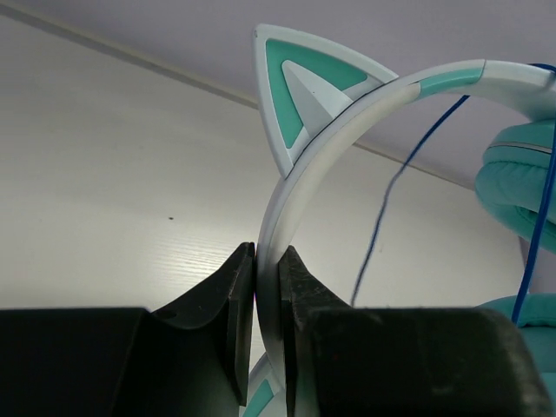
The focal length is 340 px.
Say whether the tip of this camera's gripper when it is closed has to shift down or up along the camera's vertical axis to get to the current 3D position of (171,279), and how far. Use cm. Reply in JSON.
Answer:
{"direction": "down", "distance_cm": 6.5}

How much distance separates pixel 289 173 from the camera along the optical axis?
0.12 meters

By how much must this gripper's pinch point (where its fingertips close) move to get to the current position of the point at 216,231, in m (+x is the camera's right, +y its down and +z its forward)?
(-0.081, 0.009, 0.315)

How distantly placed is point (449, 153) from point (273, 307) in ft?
2.19

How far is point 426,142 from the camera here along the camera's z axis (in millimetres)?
649

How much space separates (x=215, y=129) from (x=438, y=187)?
495mm

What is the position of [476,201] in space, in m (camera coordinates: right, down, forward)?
(0.457, -0.029, 0.787)

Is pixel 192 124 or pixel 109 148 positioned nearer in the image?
pixel 109 148

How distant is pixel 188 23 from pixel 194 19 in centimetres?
1.0

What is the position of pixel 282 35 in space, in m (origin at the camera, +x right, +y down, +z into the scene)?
(0.001, -0.062, 0.117)

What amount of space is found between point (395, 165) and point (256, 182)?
0.32 metres

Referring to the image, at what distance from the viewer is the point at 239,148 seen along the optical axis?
1.705 ft

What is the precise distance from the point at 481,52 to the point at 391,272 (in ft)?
1.17

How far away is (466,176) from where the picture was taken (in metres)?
0.76

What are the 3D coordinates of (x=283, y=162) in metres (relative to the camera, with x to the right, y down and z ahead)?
(0.001, -0.018, 0.121)

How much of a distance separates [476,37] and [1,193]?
583 mm

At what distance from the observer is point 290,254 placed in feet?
0.42

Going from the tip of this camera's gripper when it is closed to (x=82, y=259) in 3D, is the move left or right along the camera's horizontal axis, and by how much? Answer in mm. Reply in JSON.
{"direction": "left", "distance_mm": 217}

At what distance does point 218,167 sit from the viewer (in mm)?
493

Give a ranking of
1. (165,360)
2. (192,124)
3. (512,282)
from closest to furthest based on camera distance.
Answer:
(165,360) < (192,124) < (512,282)

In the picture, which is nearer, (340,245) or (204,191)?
(204,191)

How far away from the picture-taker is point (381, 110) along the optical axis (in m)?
0.12

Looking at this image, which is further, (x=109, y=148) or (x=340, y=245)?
(x=340, y=245)

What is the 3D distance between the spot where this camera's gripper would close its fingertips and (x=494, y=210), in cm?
10.3

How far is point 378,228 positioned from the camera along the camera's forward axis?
597 mm

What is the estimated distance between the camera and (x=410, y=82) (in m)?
0.12

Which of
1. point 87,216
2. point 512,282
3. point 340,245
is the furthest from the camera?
point 512,282
